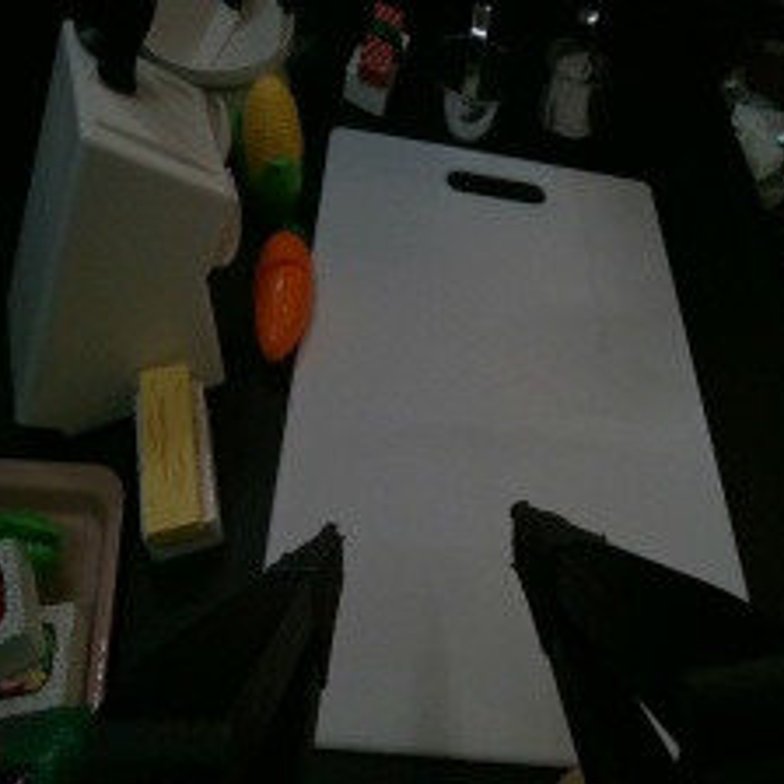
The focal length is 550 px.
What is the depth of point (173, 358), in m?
0.318
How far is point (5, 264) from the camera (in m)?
0.376
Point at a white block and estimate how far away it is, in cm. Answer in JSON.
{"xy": [127, 194], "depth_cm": 24.5}
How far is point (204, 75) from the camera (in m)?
0.383
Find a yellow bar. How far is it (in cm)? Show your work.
Location: (180, 456)
Edges: (137, 464), (210, 459)
Apparent span = sqrt((210 - 137)**2 + (464 - 459)**2) = 73 px
Physical span ~ 3.7 cm
Distance from the camera = focal length * physical span / apparent span = 550 * 3.7 / 73 = 27.9 cm
